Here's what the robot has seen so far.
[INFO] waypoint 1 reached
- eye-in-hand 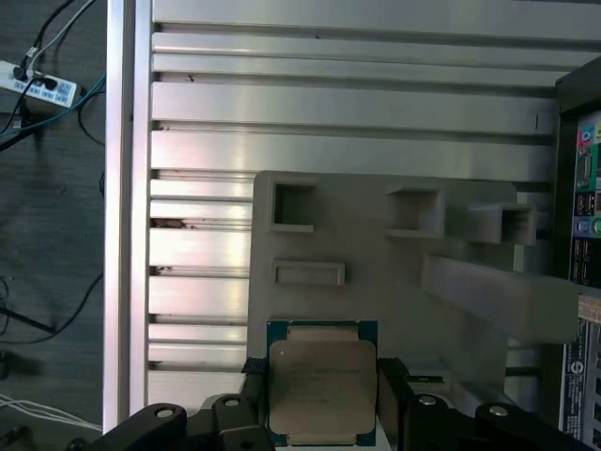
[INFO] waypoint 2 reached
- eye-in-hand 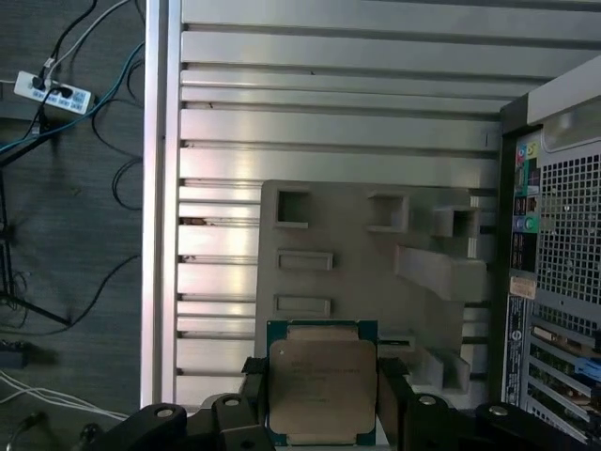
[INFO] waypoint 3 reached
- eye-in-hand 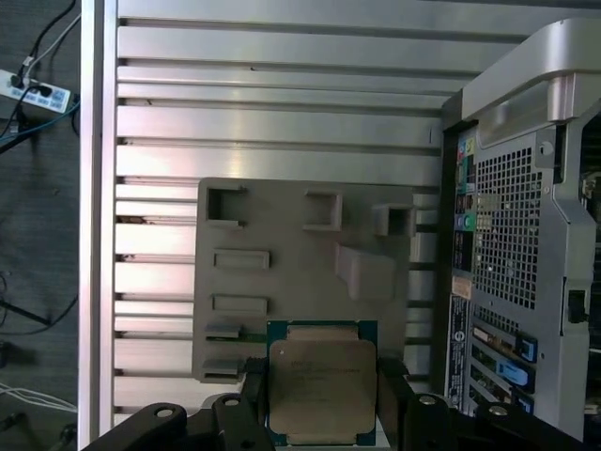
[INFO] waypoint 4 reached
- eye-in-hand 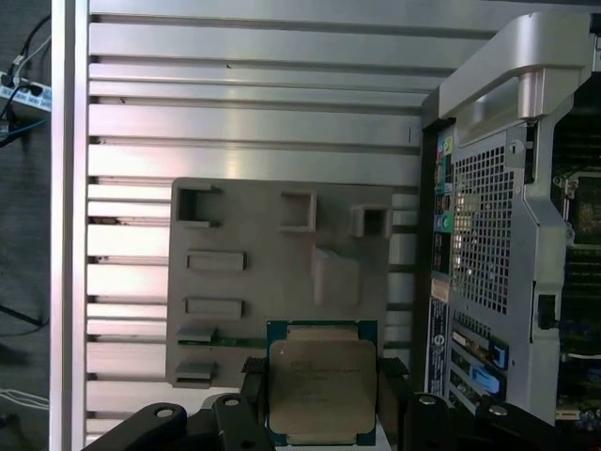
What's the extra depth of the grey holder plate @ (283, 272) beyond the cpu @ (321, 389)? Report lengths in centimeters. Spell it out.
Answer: Twenty-three centimetres
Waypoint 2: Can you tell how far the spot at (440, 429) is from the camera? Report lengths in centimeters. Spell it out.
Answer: Nine centimetres
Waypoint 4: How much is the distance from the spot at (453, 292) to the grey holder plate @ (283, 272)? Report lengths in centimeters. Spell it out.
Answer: Sixteen centimetres
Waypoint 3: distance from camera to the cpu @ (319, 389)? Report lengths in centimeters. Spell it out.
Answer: Fourteen centimetres
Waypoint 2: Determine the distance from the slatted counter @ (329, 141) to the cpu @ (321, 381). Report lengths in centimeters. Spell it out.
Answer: Twenty-eight centimetres
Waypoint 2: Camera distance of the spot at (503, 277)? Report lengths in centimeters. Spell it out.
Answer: Thirty-eight centimetres
